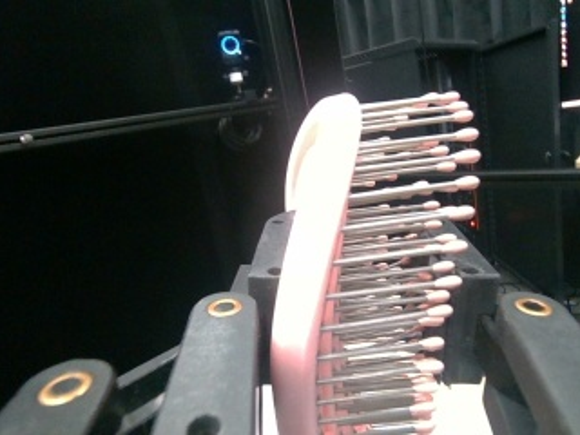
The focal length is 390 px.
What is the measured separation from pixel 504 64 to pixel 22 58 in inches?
59.79

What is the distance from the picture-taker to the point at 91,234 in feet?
3.59

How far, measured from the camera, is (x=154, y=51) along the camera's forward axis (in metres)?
1.17

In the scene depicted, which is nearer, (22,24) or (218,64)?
(22,24)

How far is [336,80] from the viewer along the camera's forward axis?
1.35 m

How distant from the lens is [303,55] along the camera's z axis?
1.29 metres

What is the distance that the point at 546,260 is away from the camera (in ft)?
4.69

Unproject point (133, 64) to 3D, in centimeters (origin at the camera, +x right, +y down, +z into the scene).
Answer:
(-43.5, -42.8, 113.4)

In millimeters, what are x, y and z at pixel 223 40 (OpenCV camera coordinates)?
(-210, -569, 1284)

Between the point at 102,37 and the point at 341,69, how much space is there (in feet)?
2.39

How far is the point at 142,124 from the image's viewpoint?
1.10 metres

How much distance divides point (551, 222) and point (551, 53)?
58.5cm

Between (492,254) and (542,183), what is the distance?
1.08 m

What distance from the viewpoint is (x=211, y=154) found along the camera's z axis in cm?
130.2

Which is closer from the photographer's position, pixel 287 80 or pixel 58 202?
pixel 58 202

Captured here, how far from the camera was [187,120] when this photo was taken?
3.880ft

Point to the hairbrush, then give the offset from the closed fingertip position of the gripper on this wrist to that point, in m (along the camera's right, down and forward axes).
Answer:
(319,272), offset (-0.013, 0.001, -0.041)

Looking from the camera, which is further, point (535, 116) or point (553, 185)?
point (535, 116)
